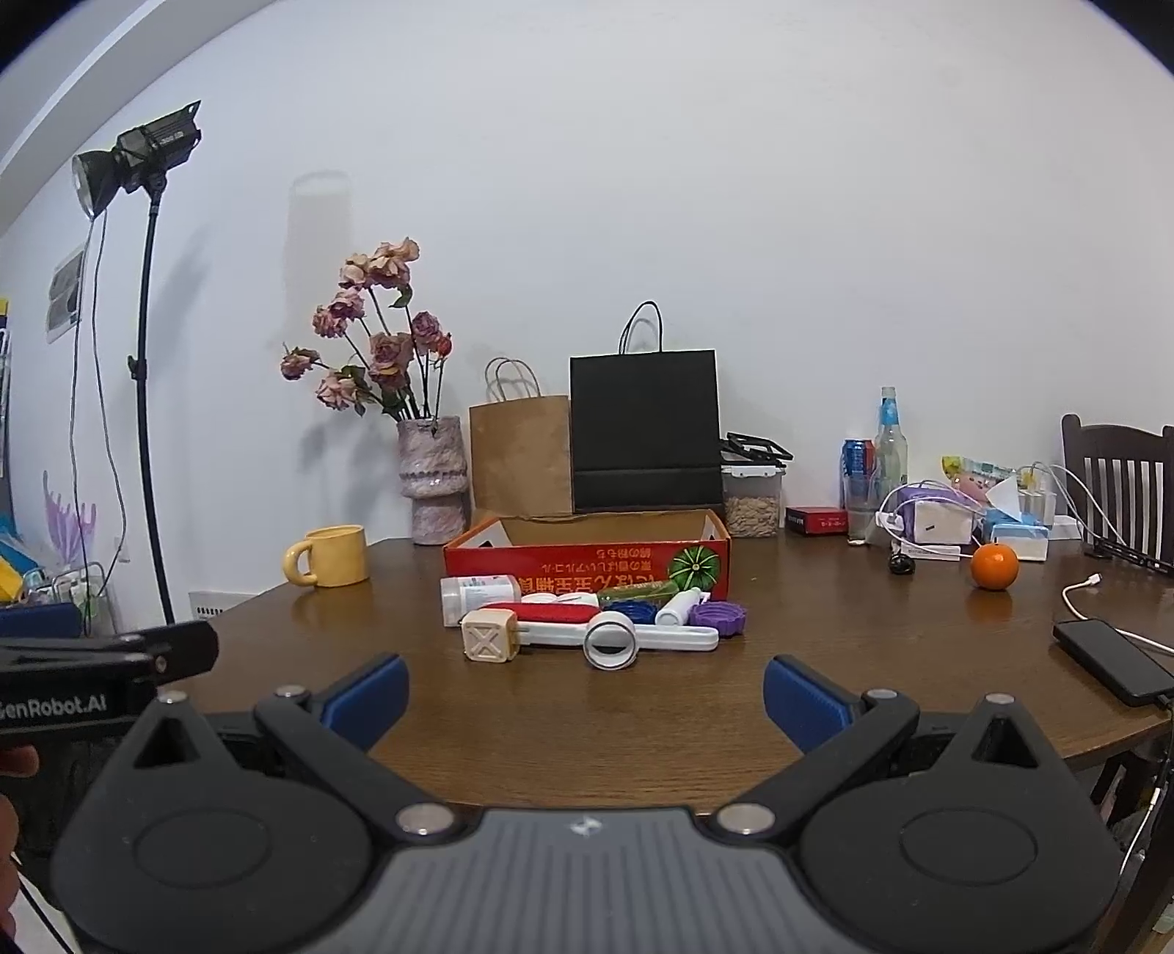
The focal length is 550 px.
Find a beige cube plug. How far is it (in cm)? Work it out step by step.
Position in the image: (489, 637)
Edges: (462, 635), (519, 635)
Span in pixels = 519 - 462 = 57 px
Actual span ≈ 5.1 cm
Depth = focal length * actual span / span in pixels = 550 * 5.1 / 57 = 49.2 cm
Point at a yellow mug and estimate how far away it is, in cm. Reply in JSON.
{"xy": [334, 555], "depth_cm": 73.5}
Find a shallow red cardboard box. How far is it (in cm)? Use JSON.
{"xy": [587, 561], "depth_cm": 60.8}
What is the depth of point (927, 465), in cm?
93.1
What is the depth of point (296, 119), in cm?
99.3
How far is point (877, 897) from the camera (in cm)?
3.9
